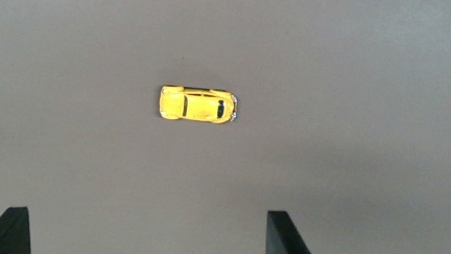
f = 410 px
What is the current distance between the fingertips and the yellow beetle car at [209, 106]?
402 mm

